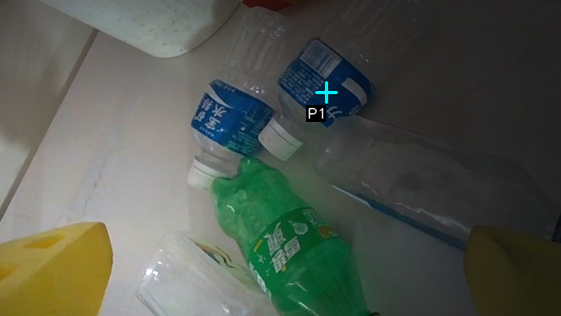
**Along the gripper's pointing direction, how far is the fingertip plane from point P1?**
about 18.5 centimetres

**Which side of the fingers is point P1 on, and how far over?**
right: 2.7 centimetres

